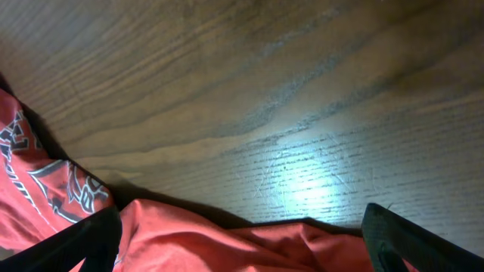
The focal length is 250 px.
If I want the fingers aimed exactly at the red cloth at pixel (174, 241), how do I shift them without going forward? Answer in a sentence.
Slide 0.060 metres left and 0.110 metres down.
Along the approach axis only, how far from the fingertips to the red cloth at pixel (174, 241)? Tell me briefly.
About 0.091 metres along the axis.
